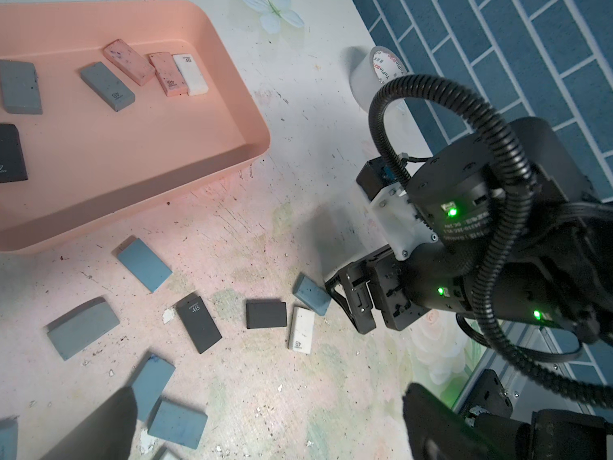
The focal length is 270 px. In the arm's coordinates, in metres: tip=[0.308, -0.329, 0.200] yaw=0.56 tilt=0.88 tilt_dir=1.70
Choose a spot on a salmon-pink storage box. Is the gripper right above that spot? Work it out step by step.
Salmon-pink storage box: pixel (100, 151)
Going straight down, the gripper lands at: (180, 351)
Error right in the image ≈ -0.091 m
Error up in the image ≈ 0.173 m
Image right, in the arm's axes = (cos(yaw), sin(yaw)) = (cos(0.56), sin(0.56)) = (0.847, 0.531)
Image up, in the arm's axes = (-sin(yaw), cos(yaw)) = (-0.531, 0.847)
Move = error right * image right + error up * image up = -0.091 * (0.847, 0.531) + 0.173 * (-0.531, 0.847) = (-0.169, 0.098) m
Goal = tip + move = (0.308, -0.329) + (-0.169, 0.098) = (0.139, -0.231) m
Length of the move = sqrt((-0.169)^2 + 0.098^2) = 0.195 m
Lined up (within 0.02 m)? 0.195 >= 0.02, so no
